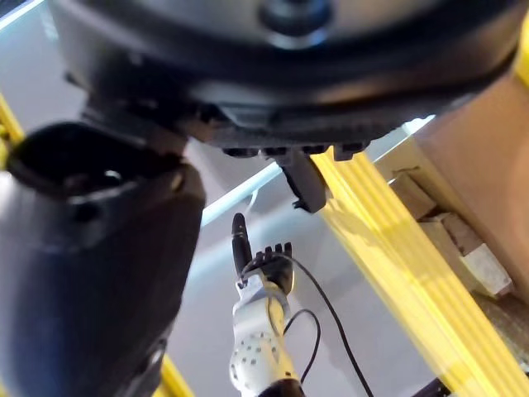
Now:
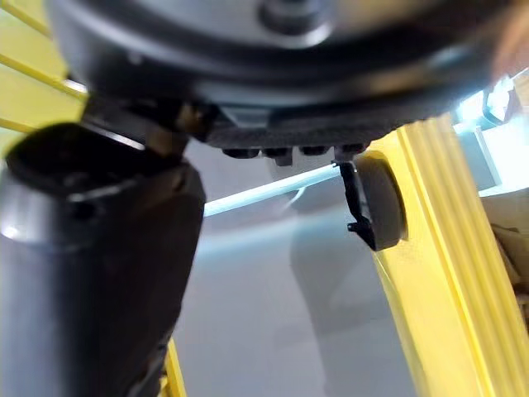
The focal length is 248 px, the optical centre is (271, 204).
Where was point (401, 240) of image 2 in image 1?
[326, 197]
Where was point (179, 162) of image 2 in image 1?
on the gripper
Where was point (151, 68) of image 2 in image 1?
on the gripper
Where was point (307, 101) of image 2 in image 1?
on the gripper
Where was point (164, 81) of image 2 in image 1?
on the gripper
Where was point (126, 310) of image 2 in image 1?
on the gripper
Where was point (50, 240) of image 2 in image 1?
moved
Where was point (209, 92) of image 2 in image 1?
on the gripper
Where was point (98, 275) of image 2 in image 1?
on the gripper
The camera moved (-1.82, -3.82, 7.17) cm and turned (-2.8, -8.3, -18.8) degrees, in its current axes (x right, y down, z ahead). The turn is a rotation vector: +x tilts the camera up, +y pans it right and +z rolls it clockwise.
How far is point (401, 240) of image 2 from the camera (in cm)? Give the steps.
Same point in image 1: (326, 197)
Lens distortion: small
With the camera's turn undone = (326, 197) rotated by (2.8, 8.3, 18.8) degrees = (366, 209)
Shift in x = 366 − 401 = -35 px
Pixels from centre = 366 − 271 = 95 px
Depth = (focal length × move right − pixels from centre × move ahead) / shift = (248 × (-1.82) − 95 × 7.17) / (-35) = (-451.36 − 681.15) / (-35) = -1132.51 / (-35) = 32.4 cm
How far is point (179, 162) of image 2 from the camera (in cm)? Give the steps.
Same point in image 1: it moves with the camera, so can't triangulate
Depth ≈ 5.7 cm
